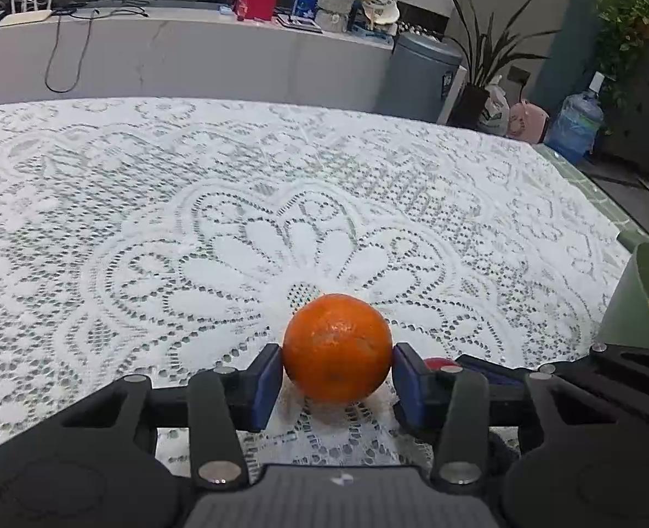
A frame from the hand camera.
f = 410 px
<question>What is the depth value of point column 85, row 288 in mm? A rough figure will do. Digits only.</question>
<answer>188</answer>
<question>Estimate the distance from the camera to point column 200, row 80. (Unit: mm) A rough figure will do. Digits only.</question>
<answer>1295</answer>
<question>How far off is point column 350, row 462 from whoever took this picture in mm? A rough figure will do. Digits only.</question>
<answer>158</answer>
